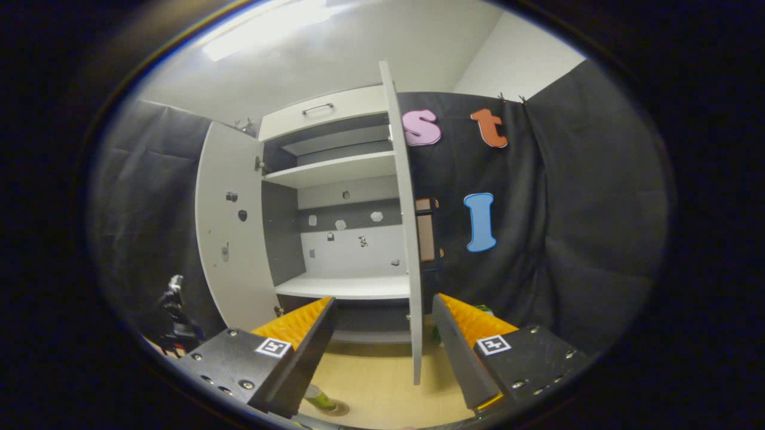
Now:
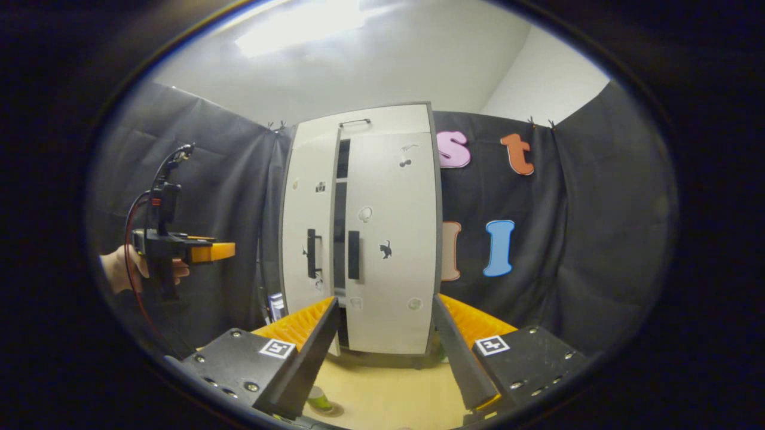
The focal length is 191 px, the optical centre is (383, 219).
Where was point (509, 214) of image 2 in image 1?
[486, 187]
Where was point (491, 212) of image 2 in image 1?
[468, 187]
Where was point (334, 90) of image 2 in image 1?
[300, 83]
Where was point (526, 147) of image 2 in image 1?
[497, 121]
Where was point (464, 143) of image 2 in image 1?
[433, 121]
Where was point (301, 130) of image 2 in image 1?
[265, 123]
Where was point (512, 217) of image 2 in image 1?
[490, 190]
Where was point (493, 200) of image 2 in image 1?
[469, 175]
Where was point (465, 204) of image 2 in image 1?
[439, 180]
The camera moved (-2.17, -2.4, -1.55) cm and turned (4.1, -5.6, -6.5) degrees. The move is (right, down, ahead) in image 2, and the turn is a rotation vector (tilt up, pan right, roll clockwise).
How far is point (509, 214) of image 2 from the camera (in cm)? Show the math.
Same point in image 1: (486, 187)
Lens distortion: too large to triangulate
Estimated depth ≈ 78.9 cm
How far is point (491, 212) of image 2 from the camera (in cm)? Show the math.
Same point in image 1: (468, 187)
Lens distortion: too large to triangulate
Estimated depth ≈ 80.7 cm
